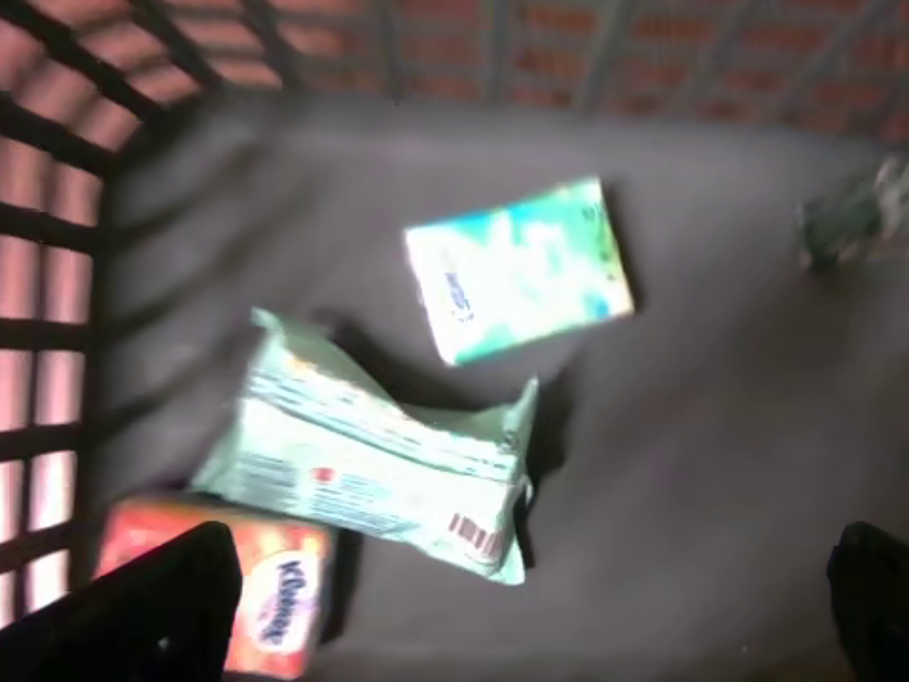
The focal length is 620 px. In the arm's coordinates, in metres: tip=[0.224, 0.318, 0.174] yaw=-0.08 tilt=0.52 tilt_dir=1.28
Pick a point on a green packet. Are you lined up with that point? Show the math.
Green packet: pixel (341, 457)
Where the gripper would land: (486, 462)
Gap right in the image: about -0.047 m
Gap up in the image: about 0.001 m
Image right, in the arm's axes = (cos(yaw), sin(yaw)) = (cos(-0.08), sin(-0.08)) = (0.997, -0.080)
Image up, in the arm's axes = (-sin(yaw), cos(yaw)) = (0.080, 0.997)
Move = gap right * image right + gap up * image up = -0.047 * (0.997, -0.080) + 0.001 * (0.080, 0.997) = (-0.047, 0.005) m
New position = tip + move = (0.224, 0.318) + (-0.047, 0.005) = (0.177, 0.323) m
Length of the move = sqrt((-0.047)^2 + 0.005^2) = 0.047 m
Lined up (within 0.02 m)? 0.047 >= 0.02, so no
